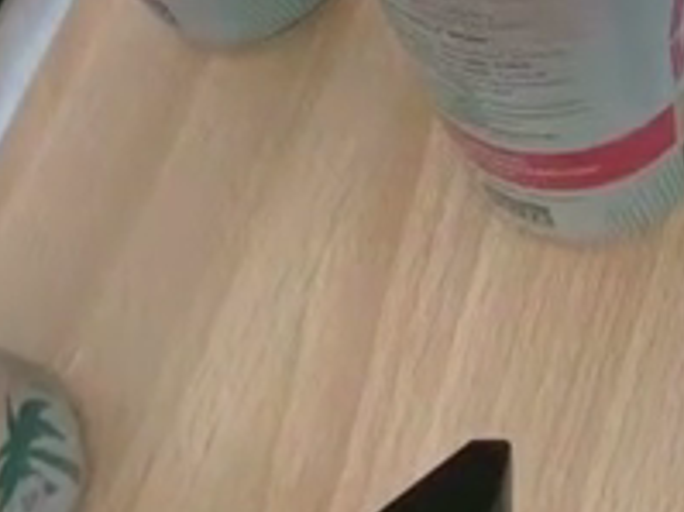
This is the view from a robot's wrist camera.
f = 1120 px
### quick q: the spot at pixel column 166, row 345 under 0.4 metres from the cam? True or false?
True.

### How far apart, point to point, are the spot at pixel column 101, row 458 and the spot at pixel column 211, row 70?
0.096 metres.

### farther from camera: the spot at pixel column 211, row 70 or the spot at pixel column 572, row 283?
The spot at pixel column 211, row 70.

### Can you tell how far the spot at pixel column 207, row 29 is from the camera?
0.273 metres.

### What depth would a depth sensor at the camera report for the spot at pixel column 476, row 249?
0.245 metres.

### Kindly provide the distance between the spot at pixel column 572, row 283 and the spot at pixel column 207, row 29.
0.106 metres.

